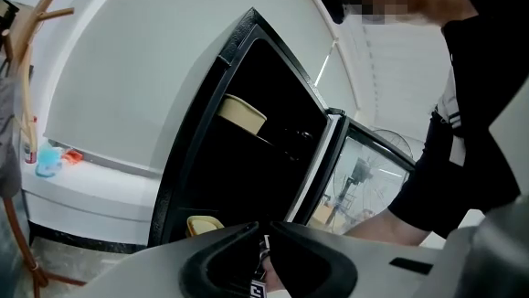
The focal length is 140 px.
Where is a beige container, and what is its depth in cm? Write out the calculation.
Location: (237, 111)
Edge pixels: (236, 123), (247, 103)
Apparent size = sqrt((247 - 236)**2 + (123 - 103)**2) = 23 px
Real size ~ 4.4 cm
Depth = focal length * real size / apparent size = 140 * 4.4 / 23 = 26.8 cm
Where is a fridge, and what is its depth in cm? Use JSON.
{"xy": [314, 168], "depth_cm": 38.9}
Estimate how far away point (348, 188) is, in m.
0.396
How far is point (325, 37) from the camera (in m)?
1.253
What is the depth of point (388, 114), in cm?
255.0
